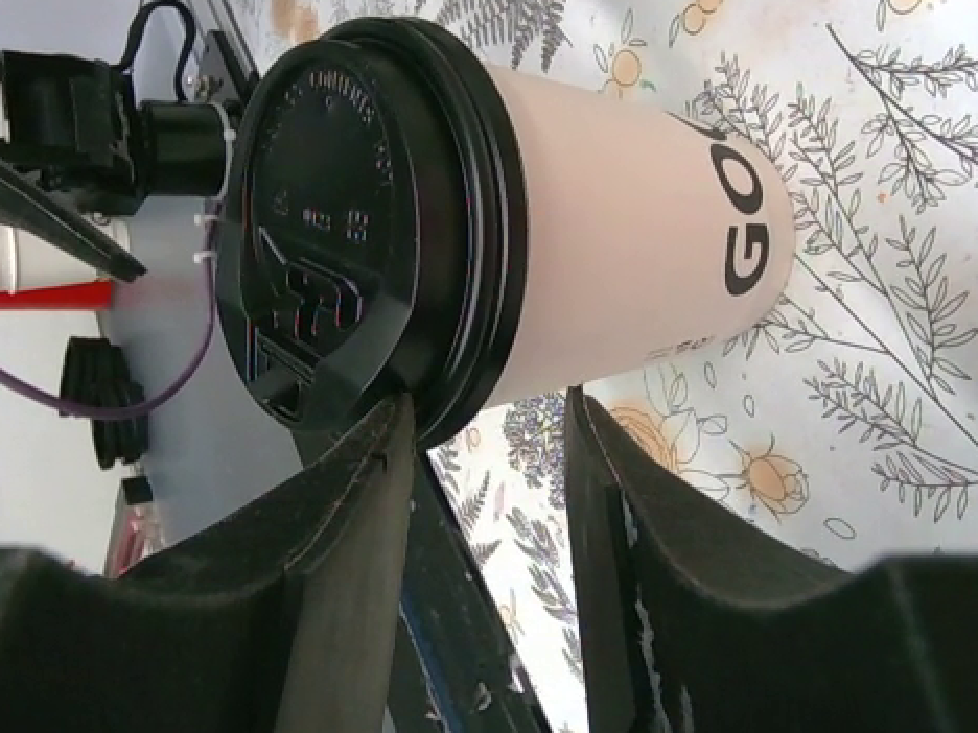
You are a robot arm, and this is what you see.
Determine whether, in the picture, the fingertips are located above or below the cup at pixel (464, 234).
The fingertips appear below the cup at pixel (464, 234) in the picture.
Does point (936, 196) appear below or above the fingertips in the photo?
In the photo, point (936, 196) is above the fingertips.
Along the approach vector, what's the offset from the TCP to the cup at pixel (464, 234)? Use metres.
0.019 metres from the fingertips.
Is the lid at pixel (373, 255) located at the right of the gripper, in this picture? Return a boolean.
false
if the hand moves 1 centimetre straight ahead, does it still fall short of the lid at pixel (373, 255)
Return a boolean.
true
